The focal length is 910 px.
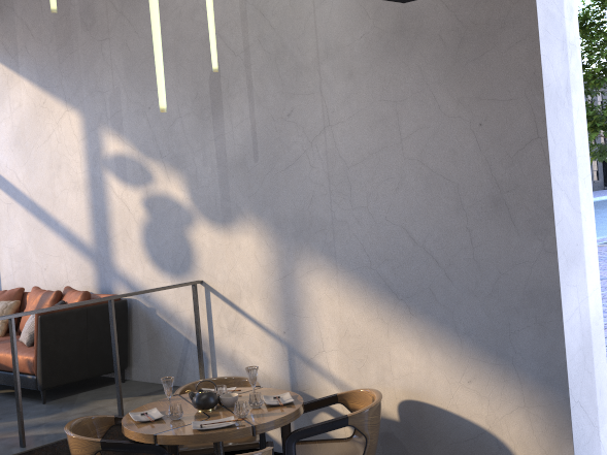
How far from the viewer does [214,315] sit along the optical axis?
277 inches

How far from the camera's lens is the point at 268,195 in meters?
6.51

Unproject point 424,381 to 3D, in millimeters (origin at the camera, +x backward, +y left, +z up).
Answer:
(-5739, -755, -958)

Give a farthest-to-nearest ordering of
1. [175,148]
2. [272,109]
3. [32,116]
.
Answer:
[32,116]
[175,148]
[272,109]

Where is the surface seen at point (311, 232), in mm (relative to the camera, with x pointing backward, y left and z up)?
(-6266, -57, -34)

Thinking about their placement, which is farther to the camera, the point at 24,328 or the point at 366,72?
the point at 24,328

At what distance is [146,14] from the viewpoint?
7.25m

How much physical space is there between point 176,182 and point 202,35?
3.82 ft

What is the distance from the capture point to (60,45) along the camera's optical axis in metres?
8.11

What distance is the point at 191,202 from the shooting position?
23.3ft

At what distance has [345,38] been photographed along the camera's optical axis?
5898mm

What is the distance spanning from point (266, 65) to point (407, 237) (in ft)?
5.46

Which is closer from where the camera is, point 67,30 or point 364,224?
point 364,224

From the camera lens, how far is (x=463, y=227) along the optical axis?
214 inches

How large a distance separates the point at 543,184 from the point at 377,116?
1228mm

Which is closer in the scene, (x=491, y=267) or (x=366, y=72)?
(x=491, y=267)

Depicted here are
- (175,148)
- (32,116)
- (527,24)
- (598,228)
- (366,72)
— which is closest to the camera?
(527,24)

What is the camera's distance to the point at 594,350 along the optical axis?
209 inches

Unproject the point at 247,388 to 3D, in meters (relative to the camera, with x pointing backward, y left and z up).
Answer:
(-6.10, 0.37, -1.06)

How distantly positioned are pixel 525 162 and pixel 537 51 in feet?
2.04

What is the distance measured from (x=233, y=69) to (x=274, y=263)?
1.44 meters

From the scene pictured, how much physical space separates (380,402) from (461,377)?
1.69 ft

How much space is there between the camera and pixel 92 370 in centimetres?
747
